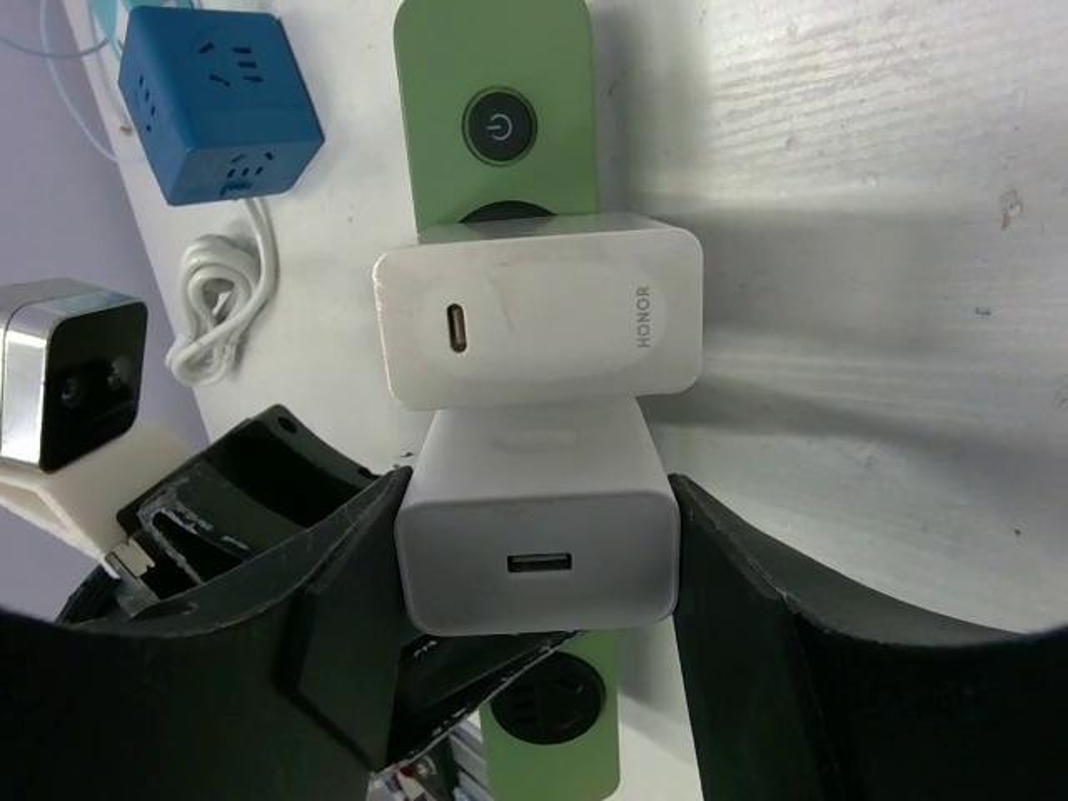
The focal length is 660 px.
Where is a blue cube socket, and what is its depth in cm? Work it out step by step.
Pixel: (212, 90)
Opposite edges: (136, 127), (297, 66)
Apparent size = √((297 − 136)² + (127 − 66)²) = 172 px
Physical size ≈ 7.5 cm
Distance from the camera = focal length × physical size / apparent size = 660 × 7.5 / 172 = 28.8 cm
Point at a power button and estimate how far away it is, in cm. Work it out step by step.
Pixel: (498, 124)
Opposite edges: (466, 126), (534, 126)
Apparent size = 534 − 466 = 68 px
Physical size ≈ 1.6 cm
Distance from the camera = focal length × physical size / apparent size = 660 × 1.6 / 68 = 15.5 cm
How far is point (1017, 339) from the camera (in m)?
0.127
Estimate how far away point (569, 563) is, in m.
0.122
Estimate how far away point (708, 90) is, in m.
0.156
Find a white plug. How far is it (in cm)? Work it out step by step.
Pixel: (561, 309)
Opposite edges: (380, 320), (701, 301)
Apparent size = √((701 − 380)² + (320 − 301)²) = 322 px
Physical size ≈ 5.6 cm
Distance from the camera = focal length × physical size / apparent size = 660 × 5.6 / 322 = 11.5 cm
